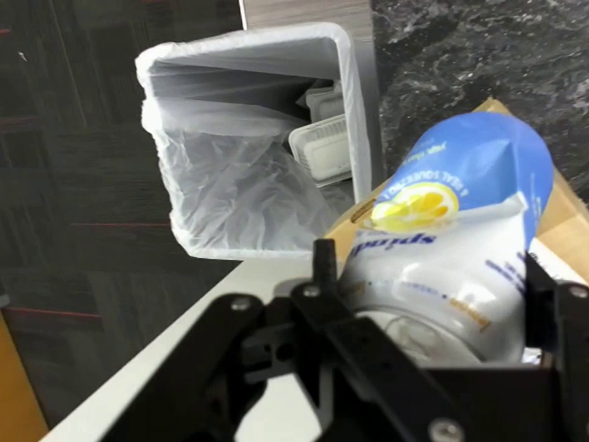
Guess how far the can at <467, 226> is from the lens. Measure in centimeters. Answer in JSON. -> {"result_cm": 14.3}
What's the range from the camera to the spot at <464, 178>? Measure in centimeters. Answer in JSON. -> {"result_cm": 16.7}
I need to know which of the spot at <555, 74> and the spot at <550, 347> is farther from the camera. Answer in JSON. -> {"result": "spot at <555, 74>"}
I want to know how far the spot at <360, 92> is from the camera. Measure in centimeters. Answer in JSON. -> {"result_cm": 67.0}
